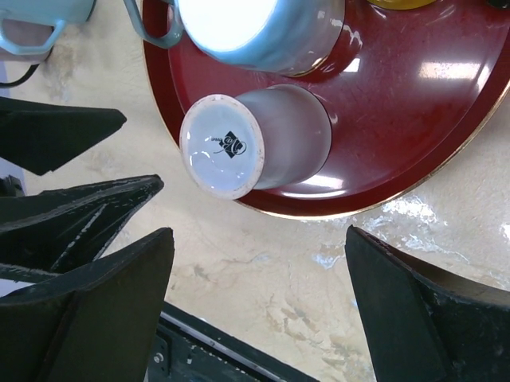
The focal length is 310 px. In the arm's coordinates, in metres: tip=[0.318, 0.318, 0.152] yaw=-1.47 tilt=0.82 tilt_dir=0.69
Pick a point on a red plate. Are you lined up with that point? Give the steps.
Red plate: at (422, 83)
Spot straight below the gripper: (342, 187)
Offset right in the image: about 0.053 m
Offset up in the image: about 0.079 m
Image right, in the arm's axes = (cos(yaw), sin(yaw)) = (cos(-1.47), sin(-1.47)) = (0.101, -0.995)
Image up, in the arm's axes = (-sin(yaw), cos(yaw)) = (0.995, 0.101)
Move = offset right * image right + offset up * image up = 0.053 * (0.101, -0.995) + 0.079 * (0.995, 0.101) = (0.084, -0.045) m
New position = tip + move = (0.318, 0.318) + (0.084, -0.045) = (0.402, 0.273) m
Length of the move = sqrt(0.084^2 + (-0.045)^2) = 0.095 m
Lined up (within 0.02 m)? 0.095 >= 0.02, so no
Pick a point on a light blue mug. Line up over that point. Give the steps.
Light blue mug: at (57, 13)
Spot straight below the gripper: (342, 187)
Offset right in the image: about -0.296 m
Offset up in the image: about 0.166 m
Image right, in the arm's axes = (cos(yaw), sin(yaw)) = (cos(-1.47), sin(-1.47)) = (0.101, -0.995)
Image up, in the arm's axes = (-sin(yaw), cos(yaw)) = (0.995, 0.101)
Move = offset right * image right + offset up * image up = -0.296 * (0.101, -0.995) + 0.166 * (0.995, 0.101) = (0.135, 0.311) m
New position = tip + move = (0.318, 0.318) + (0.135, 0.311) = (0.453, 0.629) m
Length of the move = sqrt(0.135^2 + 0.311^2) = 0.339 m
Already lined up (within 0.02 m)? 0.339 >= 0.02, so no
